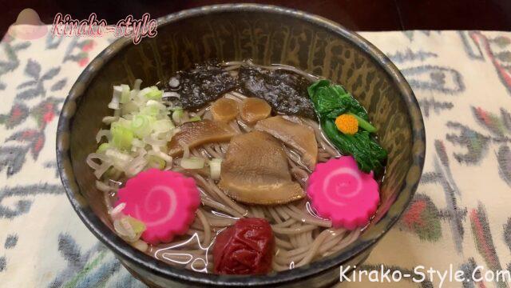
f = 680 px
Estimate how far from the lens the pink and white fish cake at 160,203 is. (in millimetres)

323 millimeters.

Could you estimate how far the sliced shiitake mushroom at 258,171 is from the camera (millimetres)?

339 millimeters.

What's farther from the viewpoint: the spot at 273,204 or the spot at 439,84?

The spot at 439,84.

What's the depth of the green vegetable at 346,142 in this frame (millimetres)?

349 millimeters.

